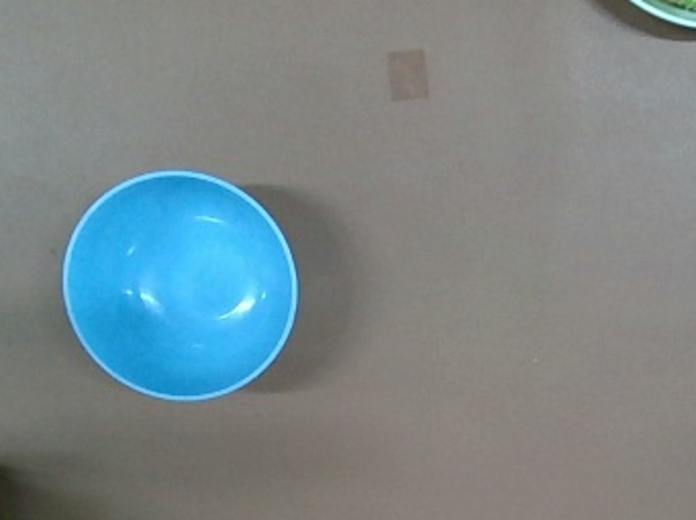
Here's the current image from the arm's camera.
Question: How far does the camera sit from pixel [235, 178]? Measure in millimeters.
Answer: 523 millimetres.

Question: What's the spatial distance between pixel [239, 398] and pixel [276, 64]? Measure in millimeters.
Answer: Roughly 217 millimetres.

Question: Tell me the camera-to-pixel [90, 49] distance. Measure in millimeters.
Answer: Its depth is about 525 millimetres.

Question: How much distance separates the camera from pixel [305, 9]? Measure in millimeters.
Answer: Depth: 510 millimetres.

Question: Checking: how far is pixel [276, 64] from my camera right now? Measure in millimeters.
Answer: Approximately 514 millimetres.

